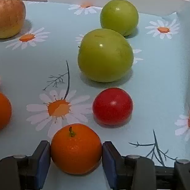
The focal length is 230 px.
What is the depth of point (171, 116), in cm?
19.9
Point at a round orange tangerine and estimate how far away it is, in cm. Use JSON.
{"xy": [76, 149], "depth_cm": 13.4}
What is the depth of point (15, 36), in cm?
33.9
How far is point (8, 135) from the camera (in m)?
0.199
